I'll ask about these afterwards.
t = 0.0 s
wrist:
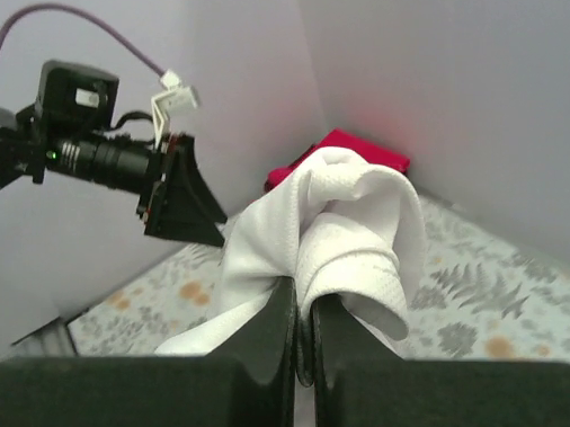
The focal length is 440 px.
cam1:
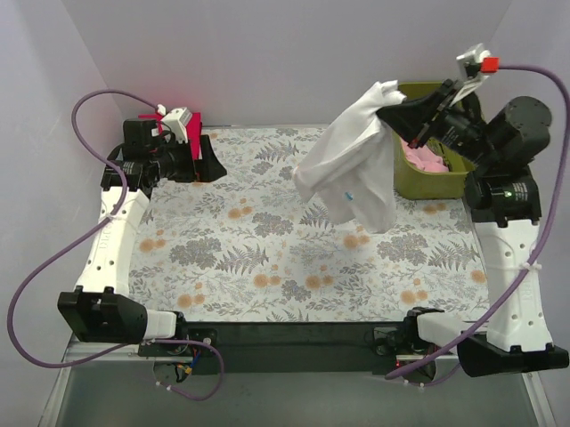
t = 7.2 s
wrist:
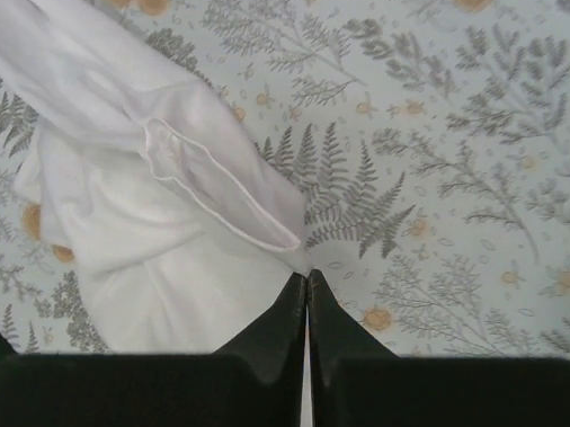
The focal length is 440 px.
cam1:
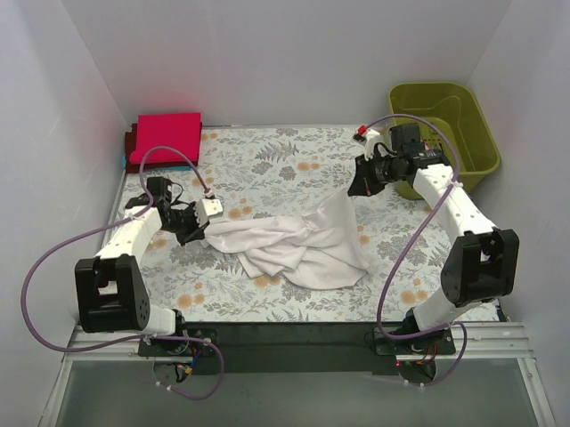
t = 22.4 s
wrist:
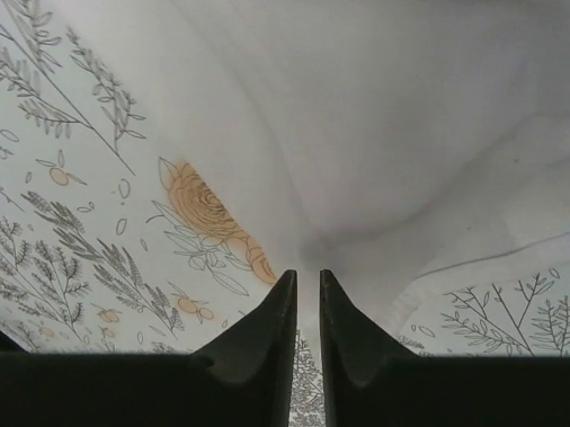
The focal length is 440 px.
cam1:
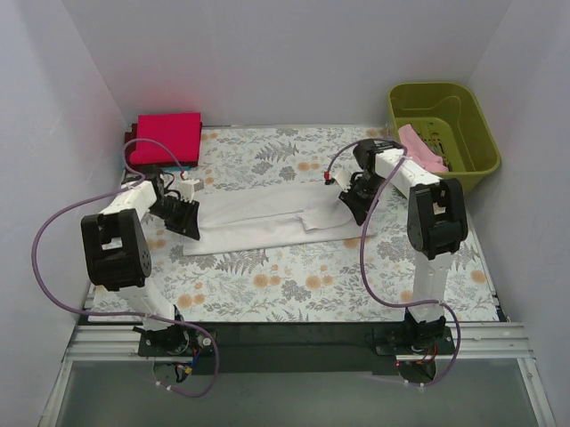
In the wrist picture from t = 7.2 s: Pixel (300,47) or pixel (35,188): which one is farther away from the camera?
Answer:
Pixel (35,188), by depth.
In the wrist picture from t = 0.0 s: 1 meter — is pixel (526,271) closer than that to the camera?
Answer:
yes
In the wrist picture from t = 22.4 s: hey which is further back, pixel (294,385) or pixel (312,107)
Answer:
I'd go with pixel (294,385).
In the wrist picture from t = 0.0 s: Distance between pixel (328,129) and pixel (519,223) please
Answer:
Close to 0.532 meters.
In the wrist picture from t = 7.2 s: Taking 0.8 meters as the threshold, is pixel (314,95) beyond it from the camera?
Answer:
no
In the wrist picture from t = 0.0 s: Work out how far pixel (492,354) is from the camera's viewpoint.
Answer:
0.618 meters from the camera.
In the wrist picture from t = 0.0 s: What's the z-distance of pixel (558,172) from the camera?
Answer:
0.633 meters or so.
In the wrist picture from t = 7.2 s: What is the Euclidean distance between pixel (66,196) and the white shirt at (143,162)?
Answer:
About 0.074 meters apart.
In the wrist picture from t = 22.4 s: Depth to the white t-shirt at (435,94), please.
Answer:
About 0.128 meters.
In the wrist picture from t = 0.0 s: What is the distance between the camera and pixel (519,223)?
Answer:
That's 0.747 meters.
